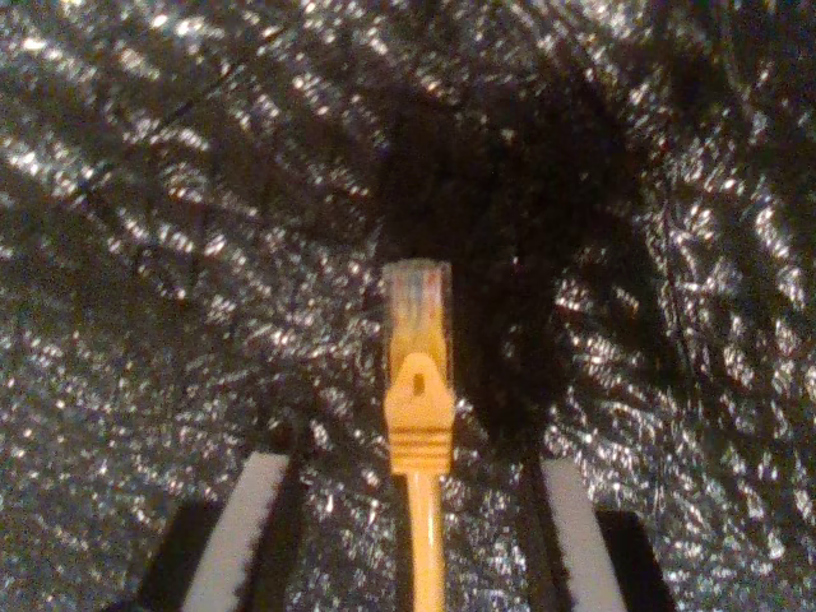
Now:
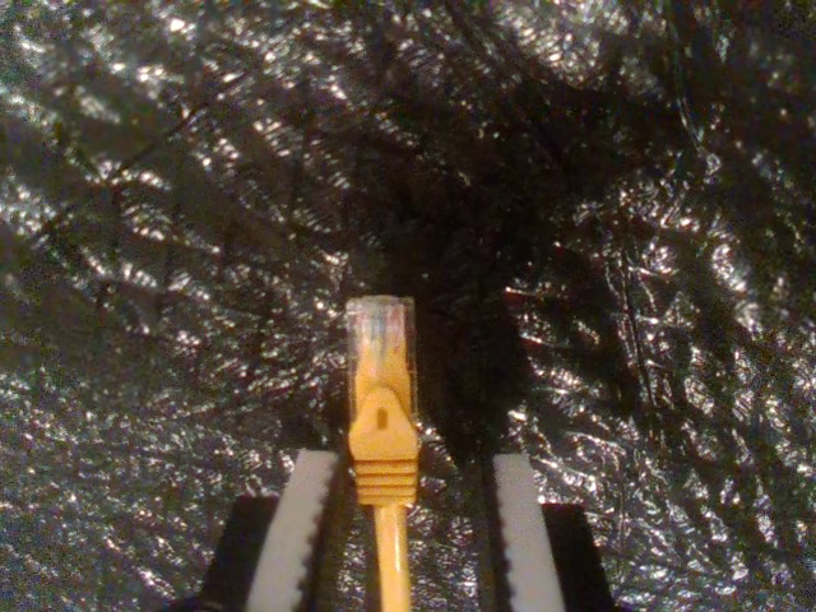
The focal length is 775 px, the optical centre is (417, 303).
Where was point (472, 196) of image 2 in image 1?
[513, 156]
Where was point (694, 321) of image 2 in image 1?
[735, 289]
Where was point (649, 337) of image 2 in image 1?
[689, 305]
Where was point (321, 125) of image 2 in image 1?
[362, 81]
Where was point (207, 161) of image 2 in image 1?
[245, 119]
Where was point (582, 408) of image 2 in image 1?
[618, 378]
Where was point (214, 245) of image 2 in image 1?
[251, 207]
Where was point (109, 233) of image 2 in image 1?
[145, 195]
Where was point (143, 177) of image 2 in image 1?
[181, 136]
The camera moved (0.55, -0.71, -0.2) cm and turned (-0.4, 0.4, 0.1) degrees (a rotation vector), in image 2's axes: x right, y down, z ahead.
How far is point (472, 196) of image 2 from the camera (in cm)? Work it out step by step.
Same point in image 1: (513, 156)
Lens distortion: small
Corrected for the turn = (513, 156) rotated by (0.4, -0.4, -0.1) degrees = (507, 150)
Disparity in y = 150 − 196 = -46 px
Pixels from centre = 150 − 303 = -153 px
Depth = (focal length × move down − pixels from centre × move ahead) ÷ disparity = (775 × (-0.71) − (-153) × (-0.2)) ÷ (-46) = (-550.25 − 30.6) ÷ (-46) = -580.85 ÷ (-46) = 12.6 cm
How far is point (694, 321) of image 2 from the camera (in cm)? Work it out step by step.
Same point in image 1: (735, 289)
Lens distortion: small
Corrected for the turn = (735, 289) rotated by (0.4, -0.4, -0.1) degrees = (729, 283)
Disparity in y = 283 − 321 = -38 px
Pixels from centre = 283 − 303 = -20 px
Depth = (focal length × move down − pixels from centre × move ahead) ÷ disparity = (775 × (-0.71) − (-20) × (-0.2)) ÷ (-38) = (-550.25 − 4) ÷ (-38) = -554.25 ÷ (-38) = 14.6 cm
